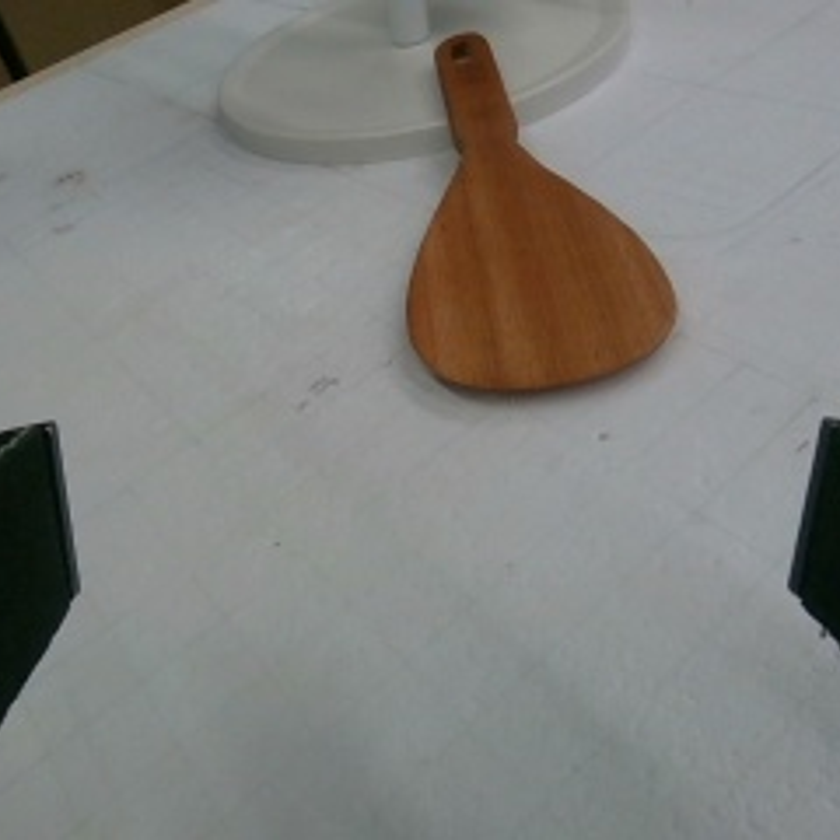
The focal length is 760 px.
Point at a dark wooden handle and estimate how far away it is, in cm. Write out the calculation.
Location: (481, 113)
Opposite edges: (447, 97), (501, 84)
Size in pixels = √((501 - 447)² + (97 - 84)²) = 56 px
Actual size ≈ 2.2 cm
Distance = focal length × actual size / size in pixels = 760 × 2.2 / 56 = 29.9 cm
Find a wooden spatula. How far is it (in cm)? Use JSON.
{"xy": [544, 295], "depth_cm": 22.1}
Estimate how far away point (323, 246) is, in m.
0.28
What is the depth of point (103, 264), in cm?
31.5
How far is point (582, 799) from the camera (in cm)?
13.5
